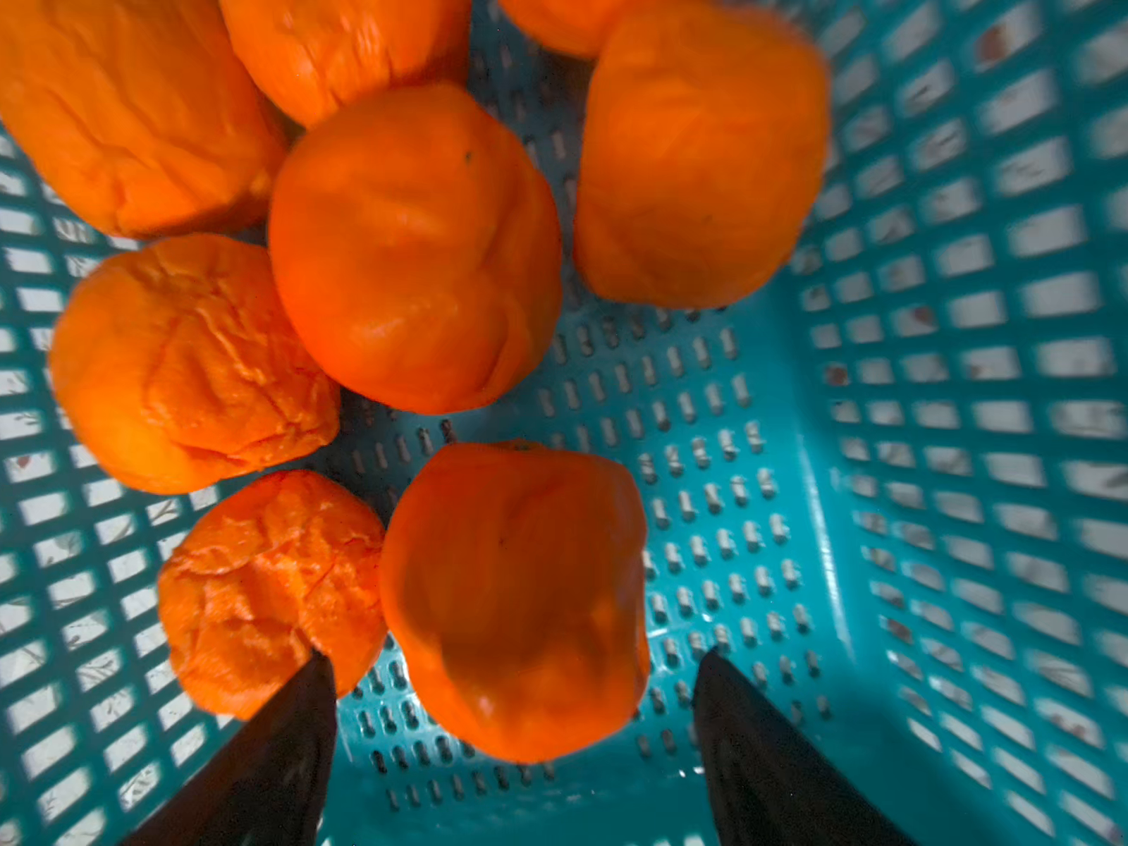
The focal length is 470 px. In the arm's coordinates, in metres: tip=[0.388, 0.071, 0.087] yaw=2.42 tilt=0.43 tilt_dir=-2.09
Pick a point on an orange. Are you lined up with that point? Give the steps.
Orange: pixel (511, 586)
Spot straight below the gripper: (525, 685)
Offset right in the image ≈ -0.003 m
Offset up in the image ≈ 0.020 m
Image right, in the arm's axes = (cos(yaw), sin(yaw)) = (cos(2.42), sin(2.42)) = (-0.751, 0.661)
Image up, in the arm's axes = (-sin(yaw), cos(yaw)) = (-0.661, -0.751)
Move = offset right × image right + offset up × image up = -0.003 × (-0.751, 0.661) + 0.020 × (-0.661, -0.751) = (-0.011, -0.017) m
Target = tip + move = (0.388, 0.071) + (-0.011, -0.017) = (0.377, 0.054) m
Distance to move = √((-0.011)² + (-0.017)²) = 0.02025 m
Lined up (within 0.02 m)? 0.02025 ≥ 0.02, so no
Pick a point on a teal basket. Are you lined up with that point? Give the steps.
Teal basket: pixel (964, 439)
Spot straight below the gripper: (525, 685)
Offset right in the image ≈ 0.097 m
Offset up in the image ≈ 0.046 m
Image right, in the arm's axes = (cos(yaw), sin(yaw)) = (cos(2.42), sin(2.42)) = (-0.751, 0.661)
Image up, in the arm's axes = (-sin(yaw), cos(yaw)) = (-0.661, -0.751)
Move = offset right × image right + offset up × image up = 0.097 × (-0.751, 0.661) + 0.046 × (-0.661, -0.751) = (-0.103, 0.030) m
Target = tip + move = (0.388, 0.071) + (-0.103, 0.030) = (0.285, 0.101) m
Distance to move = √((-0.103)² + 0.030²) = 0.107 m
Lined up (within 0.02 m)? 0.107 ≥ 0.02, so no
